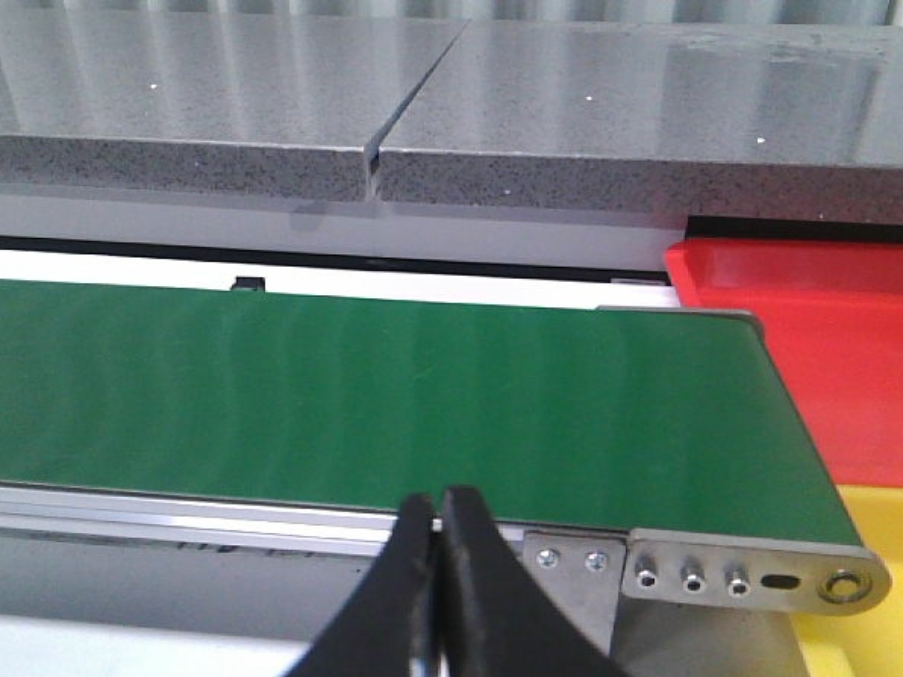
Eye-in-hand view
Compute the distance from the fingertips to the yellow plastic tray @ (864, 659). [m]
0.250m from the fingertips.
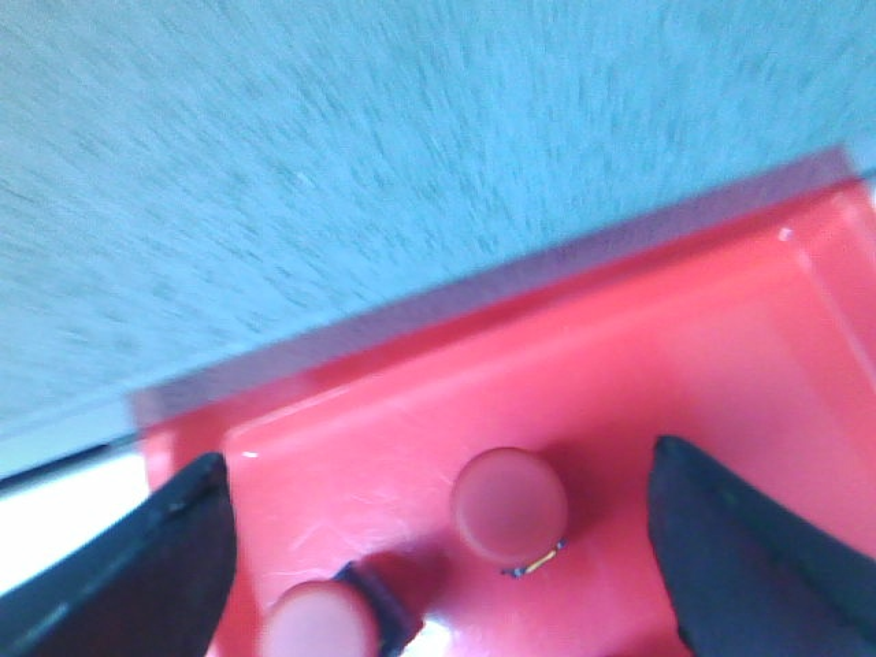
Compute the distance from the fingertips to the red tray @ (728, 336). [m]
0.226m from the fingertips.
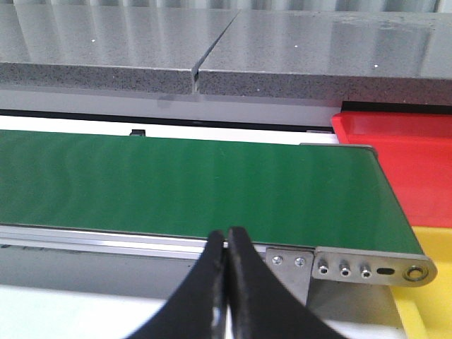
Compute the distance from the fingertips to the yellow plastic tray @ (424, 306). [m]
0.251m from the fingertips.
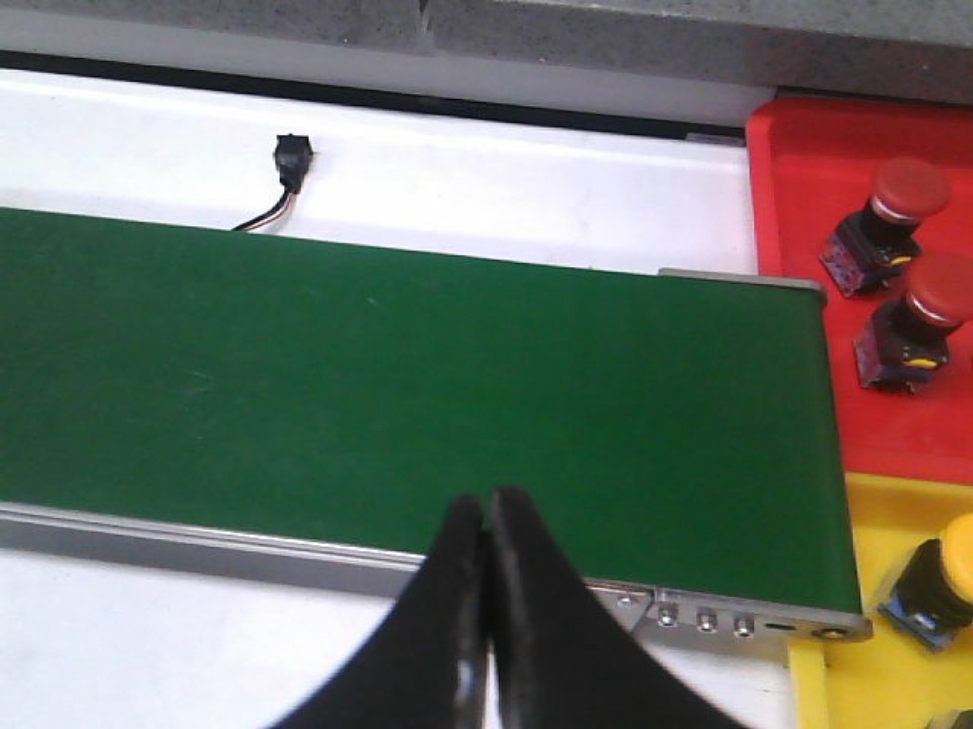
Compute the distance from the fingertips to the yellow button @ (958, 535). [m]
0.249m from the fingertips.
